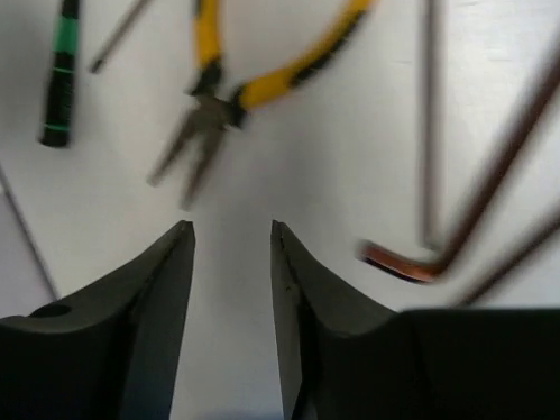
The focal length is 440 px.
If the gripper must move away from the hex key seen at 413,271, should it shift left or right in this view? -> left
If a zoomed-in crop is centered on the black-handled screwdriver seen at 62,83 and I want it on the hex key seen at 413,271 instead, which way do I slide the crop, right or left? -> right
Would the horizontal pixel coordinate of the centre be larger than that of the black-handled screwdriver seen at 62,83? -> yes
